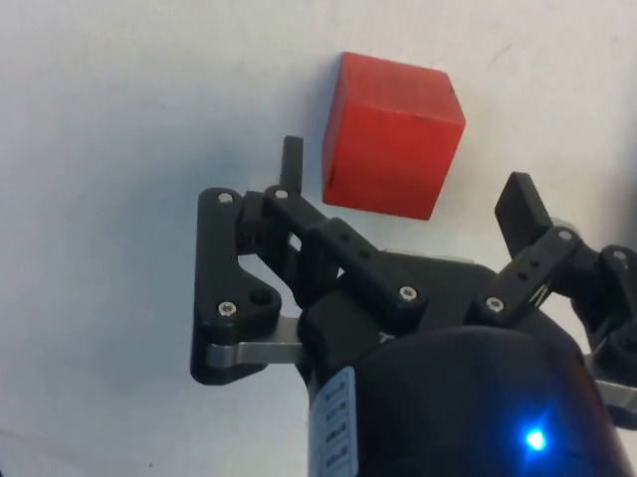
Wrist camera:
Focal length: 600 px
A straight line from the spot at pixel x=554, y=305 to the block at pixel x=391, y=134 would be 7.8 inches long.
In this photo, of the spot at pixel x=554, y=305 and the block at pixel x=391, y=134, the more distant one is the spot at pixel x=554, y=305.
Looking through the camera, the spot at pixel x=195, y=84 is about 11.2 inches away.
